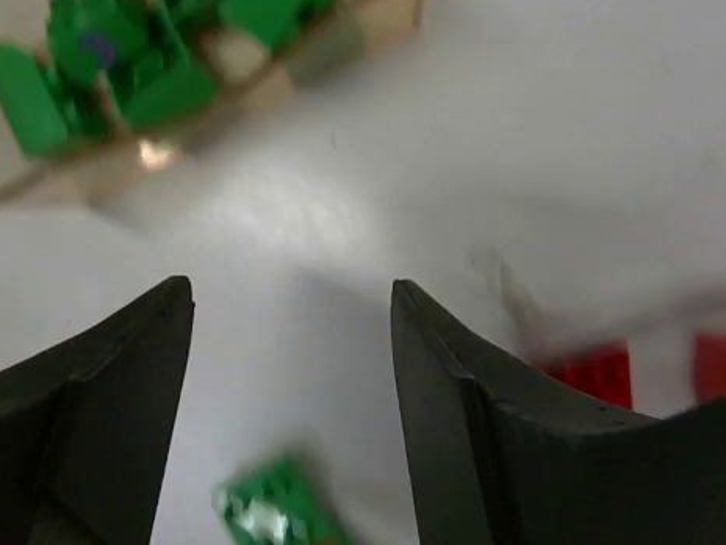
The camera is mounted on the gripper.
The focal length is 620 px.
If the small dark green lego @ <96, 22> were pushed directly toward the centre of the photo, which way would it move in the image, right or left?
right
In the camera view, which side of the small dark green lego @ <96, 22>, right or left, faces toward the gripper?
right
